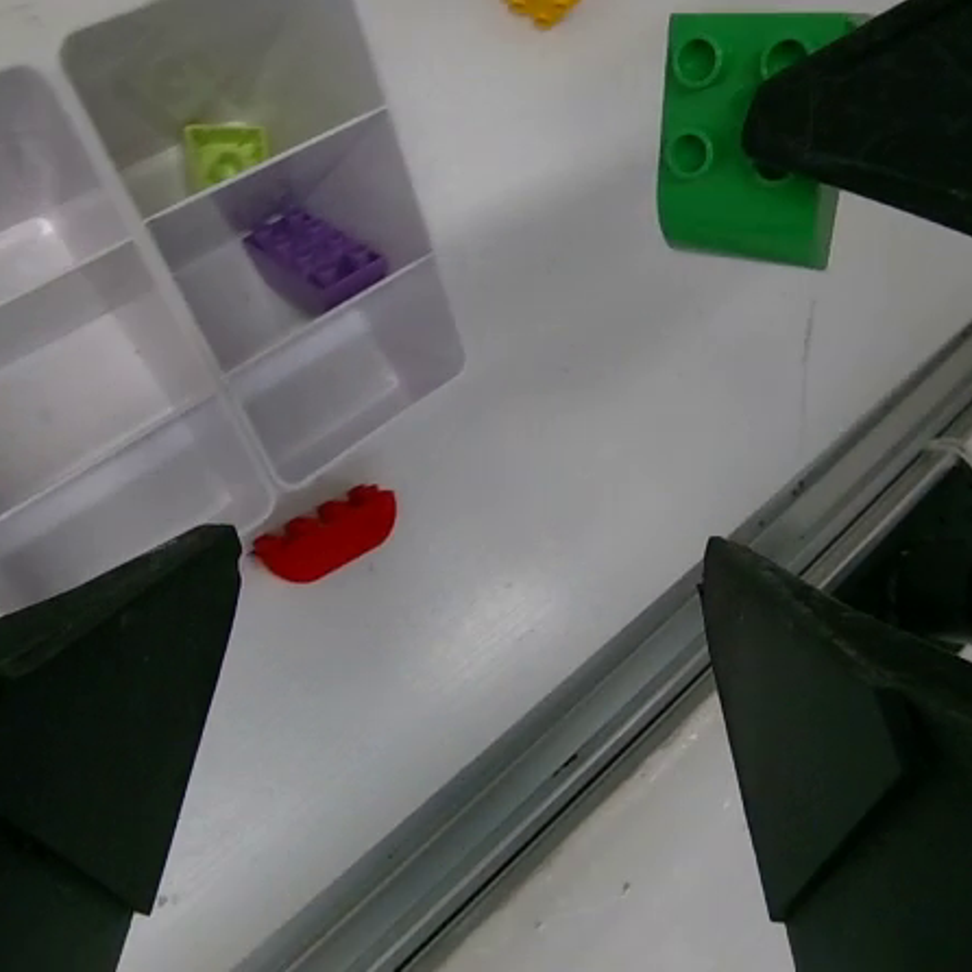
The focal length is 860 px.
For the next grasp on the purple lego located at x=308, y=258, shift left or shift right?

Left.

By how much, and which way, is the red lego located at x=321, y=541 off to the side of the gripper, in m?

0.069 m to the left.

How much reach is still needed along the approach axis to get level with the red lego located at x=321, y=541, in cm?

11.7 cm.

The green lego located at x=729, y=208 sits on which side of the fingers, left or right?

Right.

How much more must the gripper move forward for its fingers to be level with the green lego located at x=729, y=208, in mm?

60 mm.

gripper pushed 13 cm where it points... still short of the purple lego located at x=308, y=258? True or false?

True.

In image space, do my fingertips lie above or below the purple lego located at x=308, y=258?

Below.

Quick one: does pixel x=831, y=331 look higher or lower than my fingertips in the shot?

Higher.

